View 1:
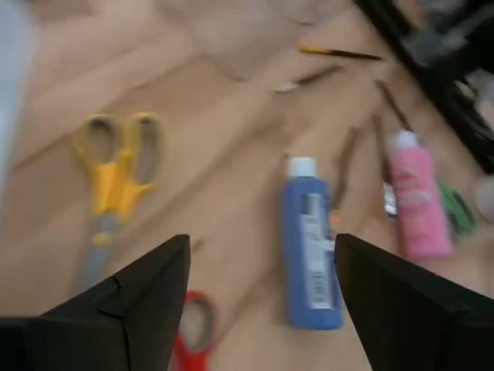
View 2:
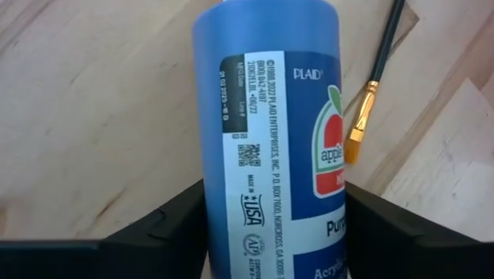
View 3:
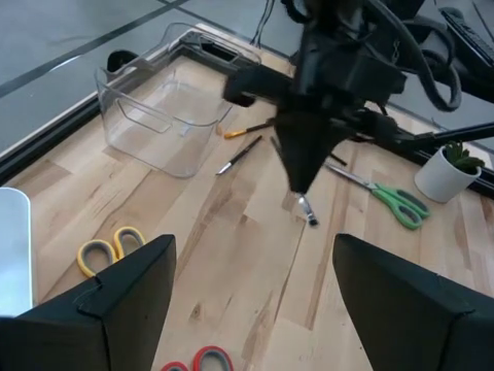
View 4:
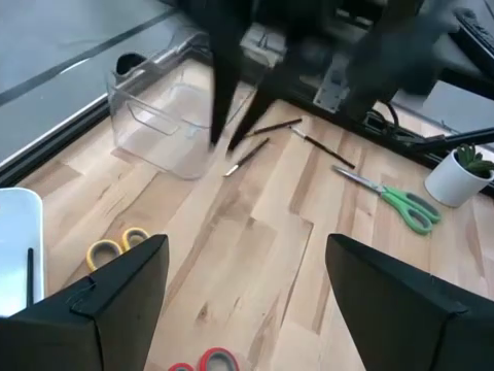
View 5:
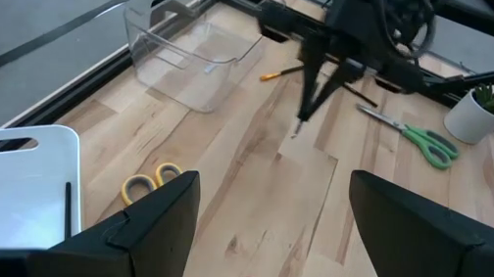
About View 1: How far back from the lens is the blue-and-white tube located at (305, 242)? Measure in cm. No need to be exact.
The blue-and-white tube located at (305, 242) sits 30 centimeters from the camera.

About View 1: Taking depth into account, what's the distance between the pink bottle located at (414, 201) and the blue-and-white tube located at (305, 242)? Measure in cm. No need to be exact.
A straight line from the pink bottle located at (414, 201) to the blue-and-white tube located at (305, 242) would be 19 centimeters long.

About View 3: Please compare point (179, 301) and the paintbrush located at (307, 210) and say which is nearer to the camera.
In the depth comparison of point (179, 301) and the paintbrush located at (307, 210), the closer one is point (179, 301).

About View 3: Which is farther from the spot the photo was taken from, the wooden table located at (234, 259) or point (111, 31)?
Given the wooden table located at (234, 259) and point (111, 31), the farther one from the lens is point (111, 31).

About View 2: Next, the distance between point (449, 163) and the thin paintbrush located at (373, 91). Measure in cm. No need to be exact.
The 3D distance between point (449, 163) and the thin paintbrush located at (373, 91) comes to 6 centimeters.

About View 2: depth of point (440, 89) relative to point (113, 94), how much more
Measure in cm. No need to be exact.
Relative to the camera, point (440, 89) is deeper than point (113, 94) by 4 centimeters.

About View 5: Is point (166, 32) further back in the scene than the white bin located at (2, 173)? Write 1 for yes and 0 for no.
1

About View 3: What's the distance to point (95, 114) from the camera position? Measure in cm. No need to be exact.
The depth of point (95, 114) is 50 centimeters.

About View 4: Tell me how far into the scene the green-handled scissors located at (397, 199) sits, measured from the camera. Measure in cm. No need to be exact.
The image puts the green-handled scissors located at (397, 199) at a depth of 57 centimeters.

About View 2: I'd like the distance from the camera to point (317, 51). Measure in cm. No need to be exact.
The depth at point (317, 51) is 7 centimeters.

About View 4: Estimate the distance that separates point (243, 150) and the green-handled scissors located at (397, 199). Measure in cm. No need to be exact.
The distance from point (243, 150) to the green-handled scissors located at (397, 199) is 27 centimeters.

